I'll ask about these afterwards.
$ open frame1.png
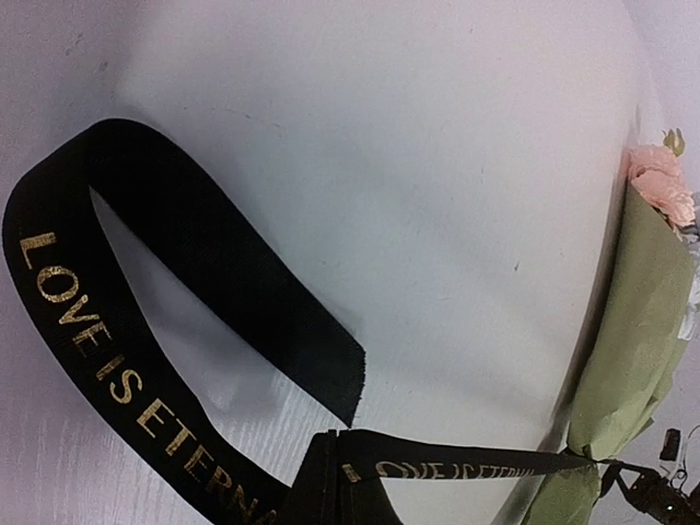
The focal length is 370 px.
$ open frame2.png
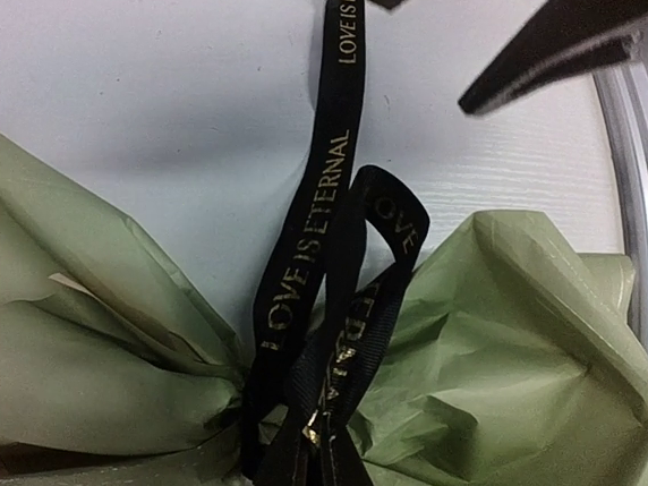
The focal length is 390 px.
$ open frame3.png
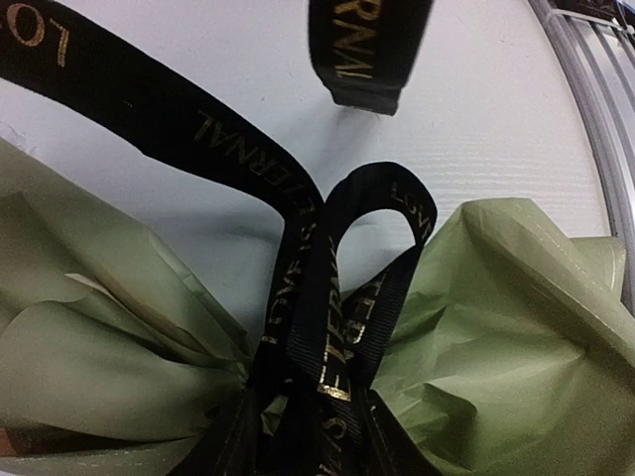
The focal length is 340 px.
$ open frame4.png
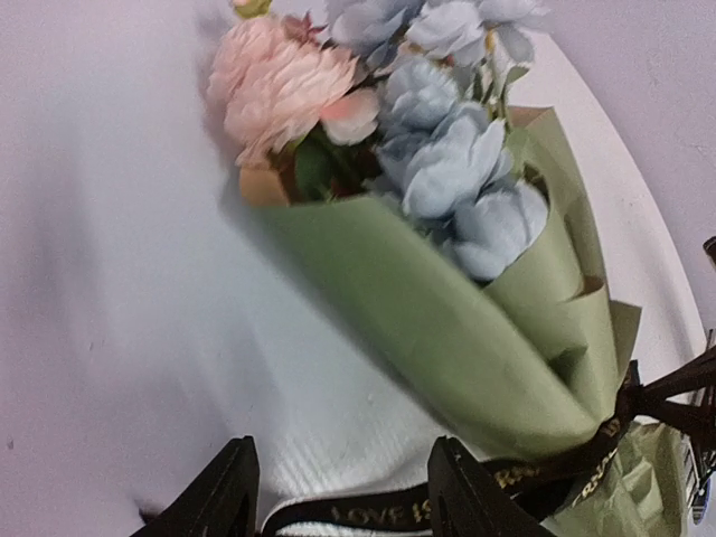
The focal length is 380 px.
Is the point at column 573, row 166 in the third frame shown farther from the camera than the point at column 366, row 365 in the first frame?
Yep.
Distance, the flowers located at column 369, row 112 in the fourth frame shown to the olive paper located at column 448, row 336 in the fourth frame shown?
About 102 mm.
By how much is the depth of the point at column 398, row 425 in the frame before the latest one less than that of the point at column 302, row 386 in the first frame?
53 mm.
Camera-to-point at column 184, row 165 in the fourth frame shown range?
About 184 mm.
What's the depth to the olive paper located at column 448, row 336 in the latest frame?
About 144 mm.
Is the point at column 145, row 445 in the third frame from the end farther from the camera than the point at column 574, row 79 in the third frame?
Nope.
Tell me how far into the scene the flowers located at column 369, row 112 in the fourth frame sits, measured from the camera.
About 163 mm.
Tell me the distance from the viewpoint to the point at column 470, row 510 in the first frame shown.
About 230 mm.
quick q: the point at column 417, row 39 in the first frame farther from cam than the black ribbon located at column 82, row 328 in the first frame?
Yep.
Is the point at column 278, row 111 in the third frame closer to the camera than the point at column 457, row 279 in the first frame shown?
Nope.
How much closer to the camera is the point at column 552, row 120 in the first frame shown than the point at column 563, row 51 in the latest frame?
349 mm.
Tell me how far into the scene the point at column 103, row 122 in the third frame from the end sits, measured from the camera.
About 195 mm.
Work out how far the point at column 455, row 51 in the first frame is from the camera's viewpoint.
About 138 mm.
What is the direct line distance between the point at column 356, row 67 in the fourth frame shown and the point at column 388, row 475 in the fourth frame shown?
About 198 mm.
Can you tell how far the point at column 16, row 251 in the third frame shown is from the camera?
About 131 mm.
